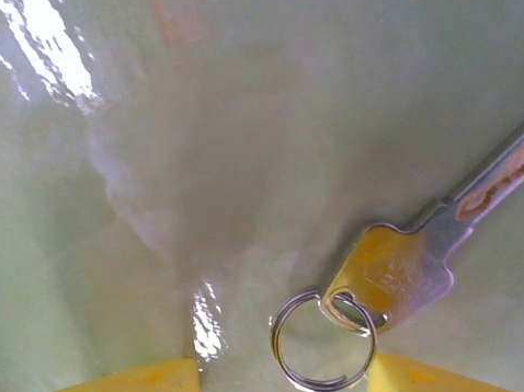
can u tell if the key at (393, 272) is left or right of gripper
right
